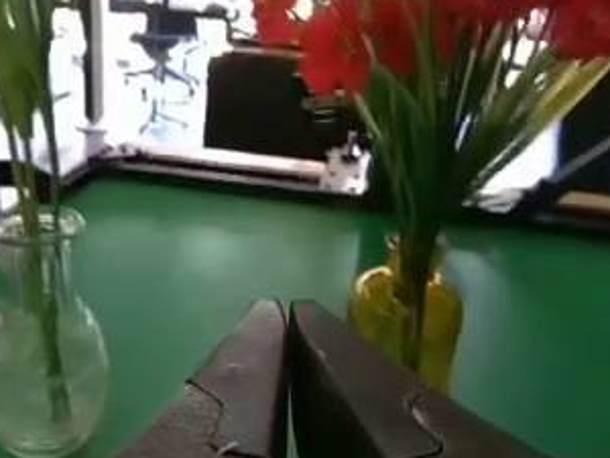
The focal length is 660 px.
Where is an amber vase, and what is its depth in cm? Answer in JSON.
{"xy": [413, 330], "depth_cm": 35.8}
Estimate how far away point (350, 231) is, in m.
0.71
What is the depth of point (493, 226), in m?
0.74
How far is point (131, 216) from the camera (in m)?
0.72
